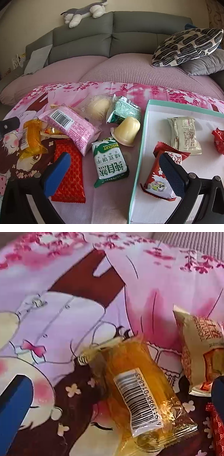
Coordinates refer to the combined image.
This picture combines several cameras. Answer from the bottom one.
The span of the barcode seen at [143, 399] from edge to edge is 2.1 cm.
